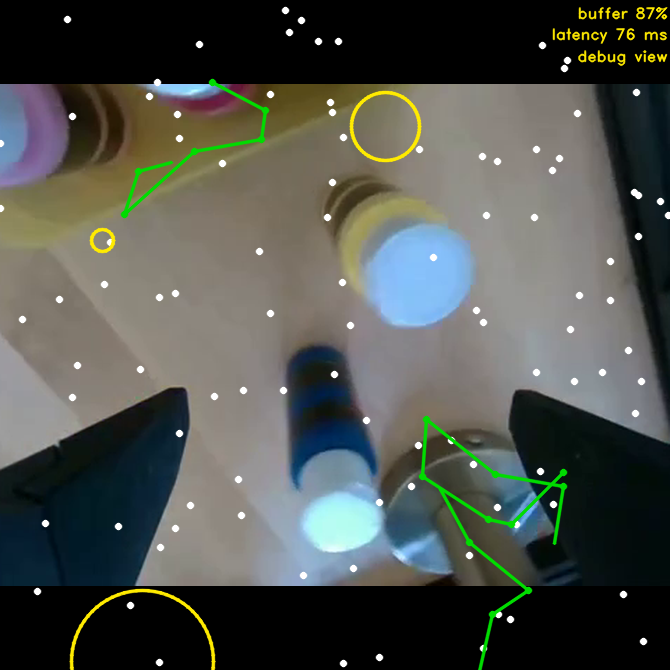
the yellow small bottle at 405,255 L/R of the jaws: right
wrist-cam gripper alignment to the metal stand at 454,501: 70 mm right and 124 mm down
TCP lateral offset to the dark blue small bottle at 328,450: 5 mm left
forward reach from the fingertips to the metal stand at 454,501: 110 mm
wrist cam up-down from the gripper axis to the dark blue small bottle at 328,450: 41 mm down
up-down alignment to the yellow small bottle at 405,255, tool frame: 34 mm up
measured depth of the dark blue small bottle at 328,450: 163 mm
